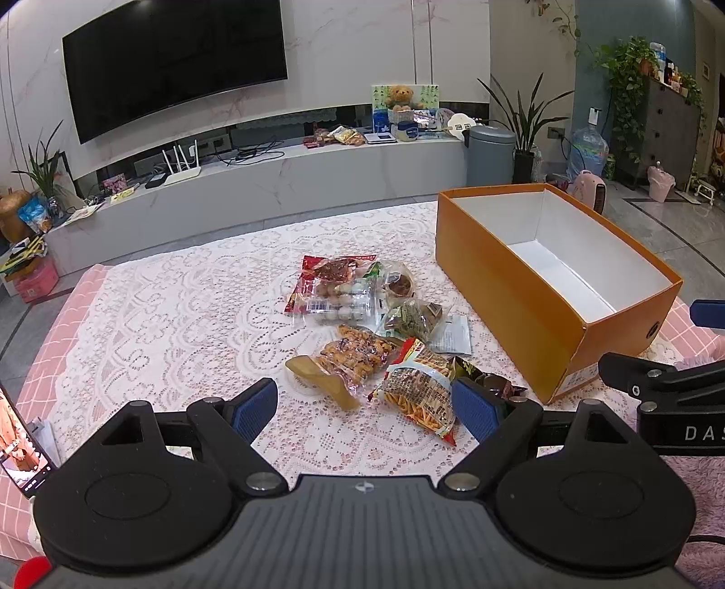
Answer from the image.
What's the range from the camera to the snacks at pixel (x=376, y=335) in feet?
approximately 1.3 feet

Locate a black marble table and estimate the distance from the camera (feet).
not in frame

